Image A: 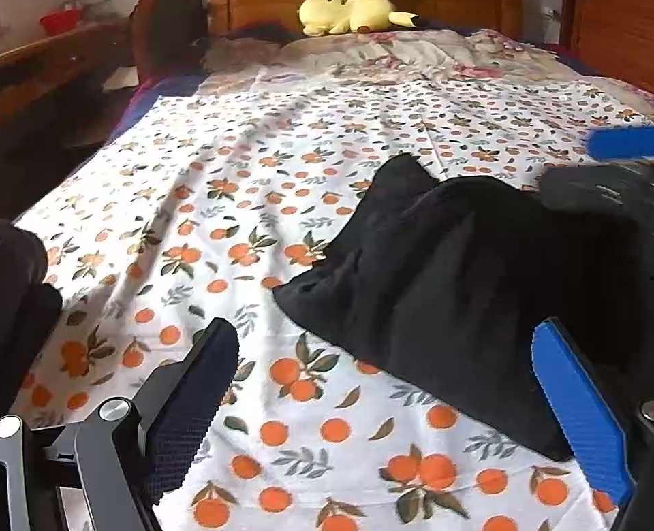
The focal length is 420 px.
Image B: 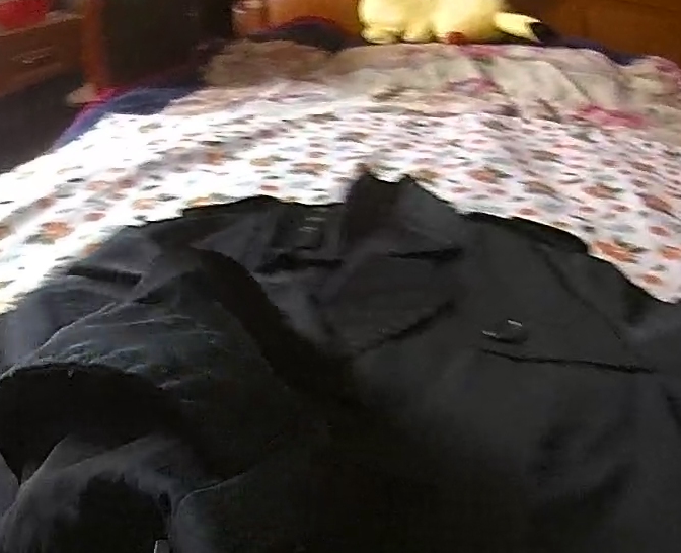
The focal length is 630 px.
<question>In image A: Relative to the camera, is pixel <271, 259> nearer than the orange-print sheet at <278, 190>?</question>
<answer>Yes</answer>
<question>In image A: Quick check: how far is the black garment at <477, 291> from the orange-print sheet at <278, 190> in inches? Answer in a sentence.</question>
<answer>The real-world distance between the black garment at <477, 291> and the orange-print sheet at <278, 190> is approximately 15.8 inches.</answer>
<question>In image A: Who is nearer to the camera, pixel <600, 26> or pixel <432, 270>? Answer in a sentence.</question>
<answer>In the comparison between pixel <600, 26> and pixel <432, 270>, the closer to the camera is pixel <432, 270>.</answer>
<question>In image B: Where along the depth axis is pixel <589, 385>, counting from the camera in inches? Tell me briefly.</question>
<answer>The depth of pixel <589, 385> is 13.2 inches.</answer>
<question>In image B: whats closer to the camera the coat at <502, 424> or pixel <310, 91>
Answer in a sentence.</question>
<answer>Measured from the camera, the closer of the coat at <502, 424> and pixel <310, 91> is the coat at <502, 424>.</answer>
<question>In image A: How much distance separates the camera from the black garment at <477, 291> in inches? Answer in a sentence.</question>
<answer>Judging by eye, the black garment at <477, 291> is 8.9 inches from the camera.</answer>
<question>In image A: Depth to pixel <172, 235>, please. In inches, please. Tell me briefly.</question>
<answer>The distance from the camera to pixel <172, 235> is 19.1 inches.</answer>
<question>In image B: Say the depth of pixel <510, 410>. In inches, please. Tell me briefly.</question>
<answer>The z-distance from the camera to pixel <510, 410> is 12.7 inches.</answer>
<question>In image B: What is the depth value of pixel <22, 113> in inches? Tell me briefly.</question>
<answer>From the lens, pixel <22, 113> is about 62.7 inches away.</answer>
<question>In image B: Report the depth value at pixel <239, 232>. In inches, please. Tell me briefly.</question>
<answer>The camera sees pixel <239, 232> at a depth of 21.0 inches.</answer>
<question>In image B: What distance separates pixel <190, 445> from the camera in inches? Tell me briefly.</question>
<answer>The z-distance from the camera to pixel <190, 445> is 4.6 inches.</answer>
